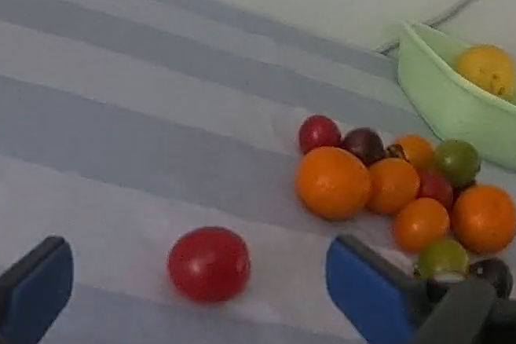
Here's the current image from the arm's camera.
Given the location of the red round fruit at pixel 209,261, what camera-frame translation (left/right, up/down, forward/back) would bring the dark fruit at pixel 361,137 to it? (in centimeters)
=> 8.6 cm to the left, 3.8 cm down and 11.9 cm back
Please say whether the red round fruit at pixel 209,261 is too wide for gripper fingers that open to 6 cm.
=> no
